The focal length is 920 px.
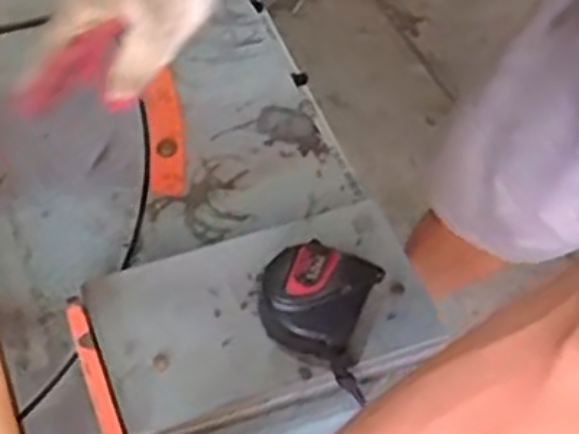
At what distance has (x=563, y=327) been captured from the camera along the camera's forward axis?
0.381 m

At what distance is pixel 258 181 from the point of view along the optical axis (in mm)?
654

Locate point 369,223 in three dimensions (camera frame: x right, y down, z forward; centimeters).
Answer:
(5.1, 0.4, 60.2)

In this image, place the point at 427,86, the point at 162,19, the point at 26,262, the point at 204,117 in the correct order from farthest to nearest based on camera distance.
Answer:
1. the point at 427,86
2. the point at 204,117
3. the point at 26,262
4. the point at 162,19

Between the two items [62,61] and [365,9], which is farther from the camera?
[365,9]

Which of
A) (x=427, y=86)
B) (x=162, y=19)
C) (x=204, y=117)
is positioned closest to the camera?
(x=162, y=19)

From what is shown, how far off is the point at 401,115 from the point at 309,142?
976mm

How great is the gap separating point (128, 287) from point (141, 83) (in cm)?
12.4

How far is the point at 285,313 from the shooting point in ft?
1.753

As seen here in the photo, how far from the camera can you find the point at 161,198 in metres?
0.635

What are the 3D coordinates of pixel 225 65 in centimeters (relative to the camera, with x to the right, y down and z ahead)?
(-4.9, -11.5, 70.1)

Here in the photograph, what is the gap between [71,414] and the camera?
545 mm

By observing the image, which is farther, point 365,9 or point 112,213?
point 365,9

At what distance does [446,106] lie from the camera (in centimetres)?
160.0

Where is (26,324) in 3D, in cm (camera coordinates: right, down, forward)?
(-16.6, 6.8, 57.0)

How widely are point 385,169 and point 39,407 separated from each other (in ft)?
3.527

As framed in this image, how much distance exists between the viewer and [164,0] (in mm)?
520

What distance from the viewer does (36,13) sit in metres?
0.710

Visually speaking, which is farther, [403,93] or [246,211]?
[403,93]

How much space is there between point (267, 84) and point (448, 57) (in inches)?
39.80

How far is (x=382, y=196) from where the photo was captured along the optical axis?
1516 millimetres

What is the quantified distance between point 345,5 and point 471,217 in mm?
911

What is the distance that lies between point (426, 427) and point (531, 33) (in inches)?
17.06
